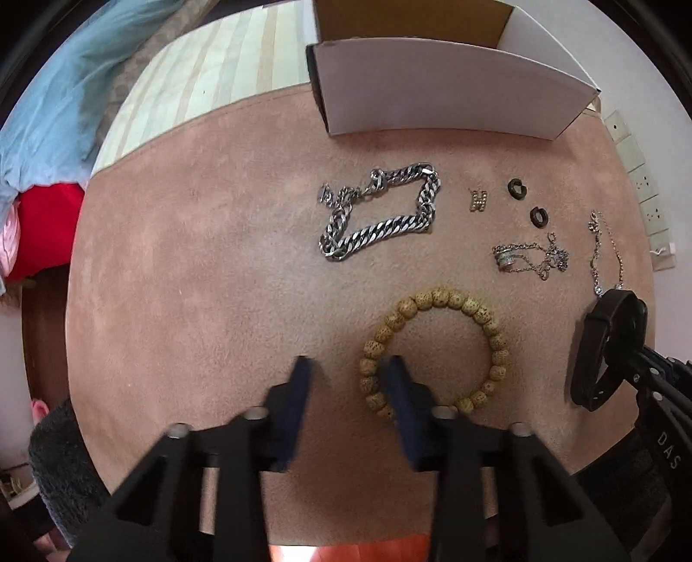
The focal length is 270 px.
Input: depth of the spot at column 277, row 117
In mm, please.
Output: 149 mm
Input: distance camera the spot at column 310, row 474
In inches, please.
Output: 4.9 in
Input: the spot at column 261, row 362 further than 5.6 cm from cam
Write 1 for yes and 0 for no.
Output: 1
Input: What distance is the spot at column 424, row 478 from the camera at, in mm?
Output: 120 mm
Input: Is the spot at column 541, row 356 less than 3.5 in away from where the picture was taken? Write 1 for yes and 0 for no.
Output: 0
